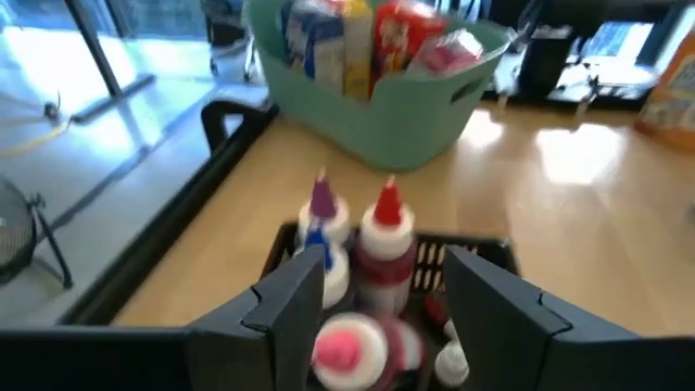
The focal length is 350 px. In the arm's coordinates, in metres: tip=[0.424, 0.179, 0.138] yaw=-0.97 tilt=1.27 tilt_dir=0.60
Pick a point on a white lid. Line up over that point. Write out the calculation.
White lid: at (353, 322)
Spot straight below the gripper: (377, 348)
Offset right in the picture ≈ -0.009 m
Offset up in the picture ≈ 0.010 m
Picture right, in the arm's axes = (cos(yaw), sin(yaw)) = (cos(-0.97), sin(-0.97)) = (0.565, -0.825)
Picture up, in the arm's axes = (-sin(yaw), cos(yaw)) = (0.825, 0.565)
Move = offset right × picture right + offset up × picture up = -0.009 × (0.565, -0.825) + 0.010 × (0.825, 0.565) = (0.003, 0.013) m
Goal = tip + move = (0.424, 0.179) + (0.003, 0.013) = (0.427, 0.192) m
Length of the move = √(0.003² + 0.013²) = 0.013 m
Lined up to begin with (within 0.02 m)? 0.013 < 0.02, so yes
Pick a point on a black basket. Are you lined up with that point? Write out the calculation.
Black basket: at (493, 249)
Spot straight below the gripper: (377, 348)
Offset right in the picture ≈ 0.083 m
Offset up in the picture ≈ 0.090 m
Picture right, in the arm's axes = (cos(yaw), sin(yaw)) = (cos(-0.97), sin(-0.97)) = (0.565, -0.825)
Picture up, in the arm's axes = (-sin(yaw), cos(yaw)) = (0.825, 0.565)
Move = offset right × picture right + offset up × picture up = 0.083 × (0.565, -0.825) + 0.090 × (0.825, 0.565) = (0.121, -0.018) m
Goal = tip + move = (0.424, 0.179) + (0.121, -0.018) = (0.545, 0.161) m
Length of the move = √(0.121² + (-0.018)²) = 0.122 m
Lined up (within 0.02 m)? 0.122 ≥ 0.02, so no
